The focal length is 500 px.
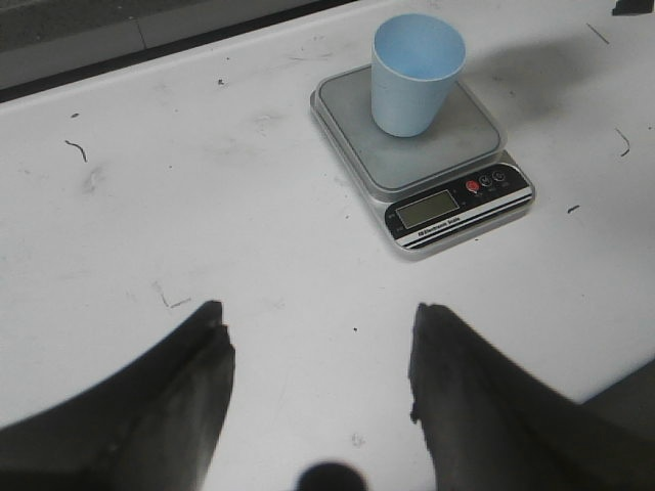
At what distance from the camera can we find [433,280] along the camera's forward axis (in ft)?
1.40

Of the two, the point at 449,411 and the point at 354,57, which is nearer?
the point at 449,411

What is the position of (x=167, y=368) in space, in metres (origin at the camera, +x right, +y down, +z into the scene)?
(-0.028, 0.025, 0.087)

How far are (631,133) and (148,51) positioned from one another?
517 millimetres

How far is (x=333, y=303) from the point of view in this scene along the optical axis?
0.41 m

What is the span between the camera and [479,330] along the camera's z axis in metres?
0.41

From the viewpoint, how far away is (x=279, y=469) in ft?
1.15

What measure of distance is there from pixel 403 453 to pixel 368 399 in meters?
0.04

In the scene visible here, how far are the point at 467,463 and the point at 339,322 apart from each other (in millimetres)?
318

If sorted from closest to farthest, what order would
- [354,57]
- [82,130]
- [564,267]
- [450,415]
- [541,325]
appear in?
[450,415] → [541,325] → [564,267] → [82,130] → [354,57]

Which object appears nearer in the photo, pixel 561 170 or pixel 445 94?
pixel 445 94

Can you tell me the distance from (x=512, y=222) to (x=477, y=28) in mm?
266

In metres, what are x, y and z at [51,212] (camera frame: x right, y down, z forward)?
(-0.243, -0.009, 0.445)

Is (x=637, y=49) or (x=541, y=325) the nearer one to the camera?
(x=541, y=325)

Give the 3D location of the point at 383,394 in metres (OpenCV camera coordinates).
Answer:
(0.041, 0.129, 0.379)

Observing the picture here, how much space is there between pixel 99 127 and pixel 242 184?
0.16 m

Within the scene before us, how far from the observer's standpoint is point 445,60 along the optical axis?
16.57 inches

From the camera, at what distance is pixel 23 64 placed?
0.49m

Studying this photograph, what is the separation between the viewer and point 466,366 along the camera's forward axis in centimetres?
9.2

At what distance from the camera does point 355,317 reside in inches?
16.08

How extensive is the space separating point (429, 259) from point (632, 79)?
340 millimetres

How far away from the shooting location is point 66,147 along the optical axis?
480 mm

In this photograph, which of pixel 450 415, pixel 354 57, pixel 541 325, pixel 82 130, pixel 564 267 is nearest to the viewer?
pixel 450 415
